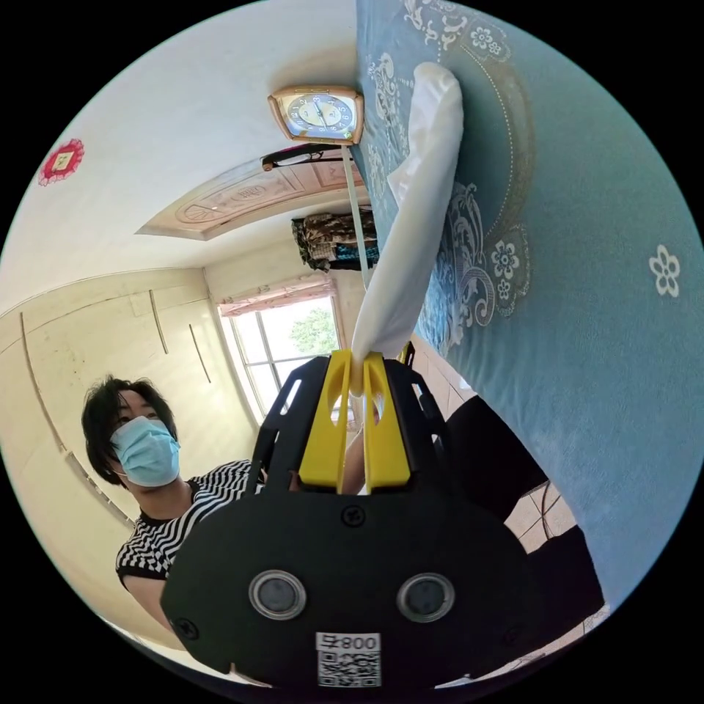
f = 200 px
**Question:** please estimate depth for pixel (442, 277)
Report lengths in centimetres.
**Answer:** Maybe 30.6 centimetres.

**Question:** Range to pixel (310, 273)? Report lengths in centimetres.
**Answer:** Looks like 314.1 centimetres.

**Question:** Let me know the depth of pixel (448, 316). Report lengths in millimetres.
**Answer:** I'd estimate 317 millimetres.

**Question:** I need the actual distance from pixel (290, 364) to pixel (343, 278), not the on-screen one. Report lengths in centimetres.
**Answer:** 204.4 centimetres or so.

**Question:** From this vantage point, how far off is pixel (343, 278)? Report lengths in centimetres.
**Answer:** It's about 320.6 centimetres away.

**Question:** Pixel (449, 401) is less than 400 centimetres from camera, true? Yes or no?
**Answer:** Yes

